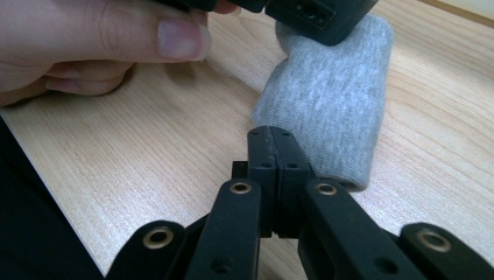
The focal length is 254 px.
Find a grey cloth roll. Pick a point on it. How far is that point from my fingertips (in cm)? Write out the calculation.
Where the fingertips would meet: pixel (266, 159), depth ≈ 11.2 cm
Grey cloth roll: pixel (330, 109), depth ≈ 9.4 cm
Ahead = object depth − fingertip depth = 9.4 − 11.2 = -1.8 cm
Right of the fingertips ≈ 2.3 cm
Down from the fingertips ≈ -2.0 cm
Total distance = √(ahead² + right² + down²) = √((-1.8)² + 2.3² + (-2.0)²) = 3.5 cm
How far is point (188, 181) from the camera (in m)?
0.11
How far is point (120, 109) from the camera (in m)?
0.13
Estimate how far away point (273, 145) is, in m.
0.09
